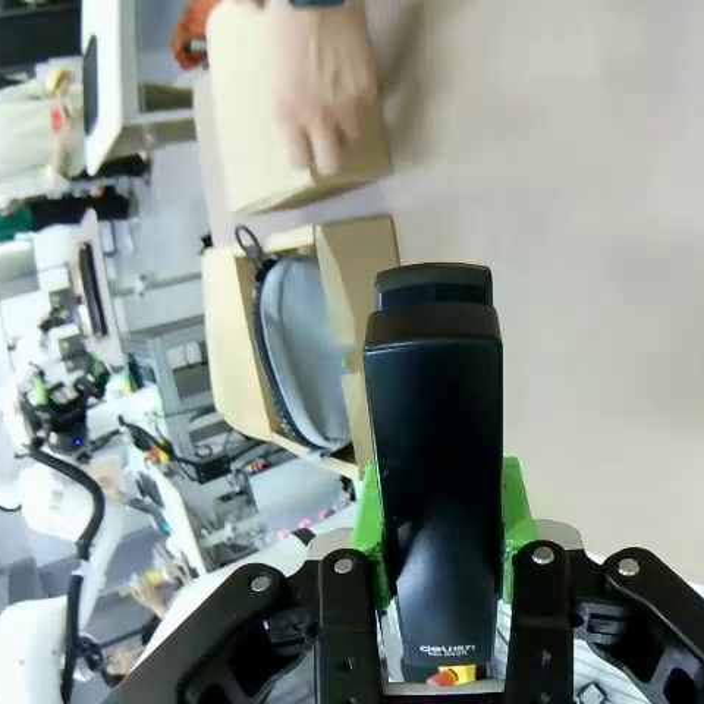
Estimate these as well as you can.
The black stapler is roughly 26 millimeters across.
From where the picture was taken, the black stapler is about 107 millimeters away.
